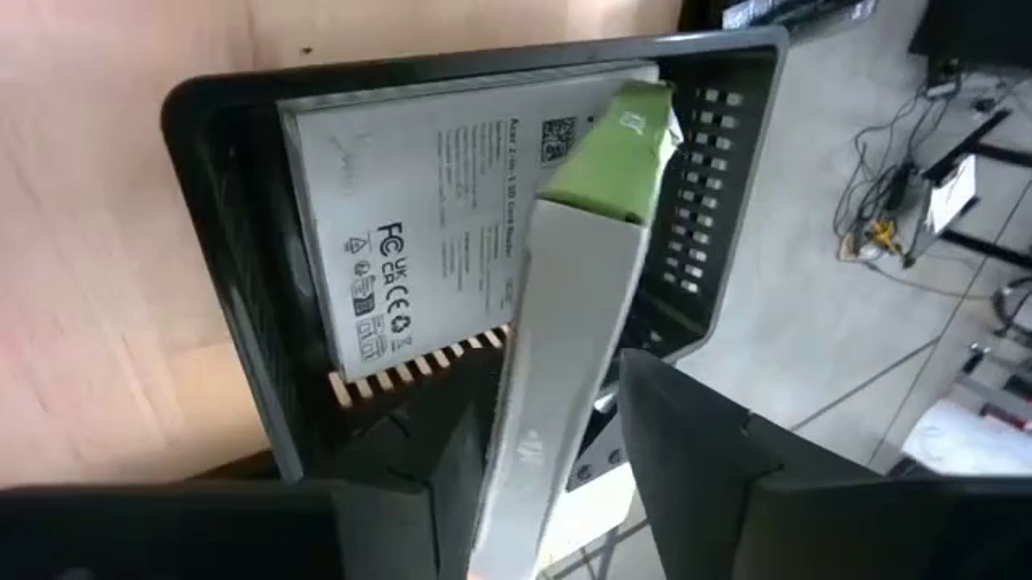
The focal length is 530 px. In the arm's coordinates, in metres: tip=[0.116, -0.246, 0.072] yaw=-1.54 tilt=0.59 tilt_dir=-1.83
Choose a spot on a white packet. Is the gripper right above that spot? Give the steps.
White packet: at (555, 371)
Going straight down, the gripper lands at: (433, 258)
Offset right in the image ≈ -0.015 m (measured in the arm's xy plane; from this camera angle, the point appears right of the landing spot)
Offset up in the image ≈ 0.019 m (measured in the arm's xy plane; from this camera angle, the point appears below the landing spot)
Image right, in the arm's axes = (cos(yaw), sin(yaw)) = (cos(-1.54), sin(-1.54)) = (0.031, -1.000)
Image up, in the arm's axes = (-sin(yaw), cos(yaw)) = (1.000, 0.031)
Move = offset right * image right + offset up * image up = -0.015 * (0.031, -1.000) + 0.019 * (1.000, 0.031) = (0.019, 0.016) m
Goal = tip + move = (0.116, -0.246) + (0.019, 0.016) = (0.135, -0.230) m
Distance to move = sqrt(0.019^2 + 0.016^2) = 0.025 m
Lined up (within 0.02 m)? 0.025 >= 0.02, so no
